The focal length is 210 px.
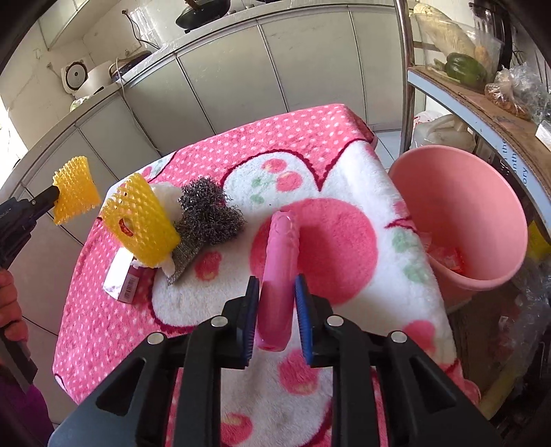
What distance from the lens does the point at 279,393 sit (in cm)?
10.9

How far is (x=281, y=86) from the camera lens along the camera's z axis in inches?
32.29

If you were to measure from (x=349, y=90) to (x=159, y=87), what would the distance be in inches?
36.12

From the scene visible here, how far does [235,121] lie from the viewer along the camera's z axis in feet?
3.159

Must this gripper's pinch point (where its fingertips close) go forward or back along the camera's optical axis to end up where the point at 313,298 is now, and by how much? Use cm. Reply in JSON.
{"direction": "back", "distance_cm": 3.2}

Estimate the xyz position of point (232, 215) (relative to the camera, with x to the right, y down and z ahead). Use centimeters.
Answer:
(-4.0, -1.0, 19.0)

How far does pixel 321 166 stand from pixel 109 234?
358mm

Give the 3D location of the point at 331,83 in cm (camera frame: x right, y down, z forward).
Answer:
(25.5, -66.6, 79.8)

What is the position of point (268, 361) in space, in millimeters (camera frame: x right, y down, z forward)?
(-6, 94, 126)

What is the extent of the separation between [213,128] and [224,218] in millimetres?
986

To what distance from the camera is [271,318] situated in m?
0.104

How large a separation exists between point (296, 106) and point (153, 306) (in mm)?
1006

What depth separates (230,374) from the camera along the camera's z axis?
0.410 ft

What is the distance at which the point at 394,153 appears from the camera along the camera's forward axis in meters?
0.887

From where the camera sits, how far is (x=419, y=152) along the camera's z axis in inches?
9.74

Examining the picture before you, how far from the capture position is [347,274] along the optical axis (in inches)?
5.87

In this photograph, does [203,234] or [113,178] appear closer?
[203,234]

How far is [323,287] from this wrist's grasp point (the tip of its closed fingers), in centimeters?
4.0

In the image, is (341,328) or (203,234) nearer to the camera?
(341,328)

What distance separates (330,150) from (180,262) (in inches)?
8.22

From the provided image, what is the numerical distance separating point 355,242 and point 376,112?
105.8 centimetres

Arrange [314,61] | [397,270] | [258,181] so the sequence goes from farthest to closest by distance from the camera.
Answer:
[314,61] > [258,181] > [397,270]

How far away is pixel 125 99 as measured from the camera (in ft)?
2.483

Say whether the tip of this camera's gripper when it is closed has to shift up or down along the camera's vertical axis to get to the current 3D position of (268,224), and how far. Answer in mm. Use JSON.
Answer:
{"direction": "up", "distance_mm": 39}

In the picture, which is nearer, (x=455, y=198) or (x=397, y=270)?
(x=397, y=270)

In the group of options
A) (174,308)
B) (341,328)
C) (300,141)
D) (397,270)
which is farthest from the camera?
(300,141)

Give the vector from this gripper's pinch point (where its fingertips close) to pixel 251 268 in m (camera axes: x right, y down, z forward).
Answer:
(-0.023, -0.001, 0.049)
